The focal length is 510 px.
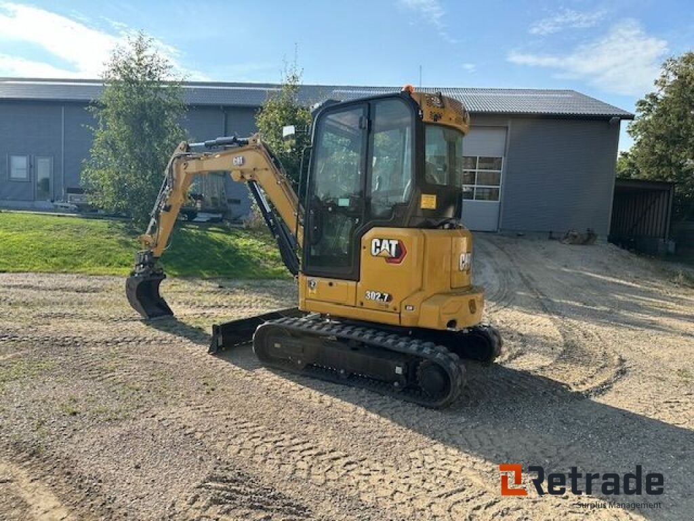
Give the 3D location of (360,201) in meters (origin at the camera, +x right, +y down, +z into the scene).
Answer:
(0.15, -0.67, 5.73)

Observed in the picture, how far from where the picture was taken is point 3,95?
28297 millimetres

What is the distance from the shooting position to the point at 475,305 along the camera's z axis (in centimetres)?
579

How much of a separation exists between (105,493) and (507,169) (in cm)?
2184

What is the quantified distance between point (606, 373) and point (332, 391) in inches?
152

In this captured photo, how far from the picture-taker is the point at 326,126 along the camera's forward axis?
6070mm

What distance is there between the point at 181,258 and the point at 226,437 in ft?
35.4

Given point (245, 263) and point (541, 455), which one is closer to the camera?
point (541, 455)

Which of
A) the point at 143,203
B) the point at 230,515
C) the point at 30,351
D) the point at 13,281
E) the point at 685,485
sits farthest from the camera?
the point at 143,203

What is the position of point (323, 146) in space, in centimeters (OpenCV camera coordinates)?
(-28, -137, 609)

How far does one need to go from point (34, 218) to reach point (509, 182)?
1918cm

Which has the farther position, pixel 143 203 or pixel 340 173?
pixel 143 203

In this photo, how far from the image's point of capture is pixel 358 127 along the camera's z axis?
5.73 meters

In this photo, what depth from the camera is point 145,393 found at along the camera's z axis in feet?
17.4

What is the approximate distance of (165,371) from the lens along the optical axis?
19.8ft

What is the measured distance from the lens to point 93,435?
4.33 m

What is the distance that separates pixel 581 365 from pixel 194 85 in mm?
29321

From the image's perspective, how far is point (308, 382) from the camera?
5.86 meters

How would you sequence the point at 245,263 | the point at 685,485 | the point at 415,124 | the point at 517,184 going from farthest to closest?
the point at 517,184
the point at 245,263
the point at 415,124
the point at 685,485

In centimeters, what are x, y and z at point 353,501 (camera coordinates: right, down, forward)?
(4, 168, 354)

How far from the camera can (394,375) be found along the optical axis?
541 centimetres

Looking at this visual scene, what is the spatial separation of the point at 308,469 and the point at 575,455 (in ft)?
7.68

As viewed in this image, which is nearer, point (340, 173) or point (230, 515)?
point (230, 515)
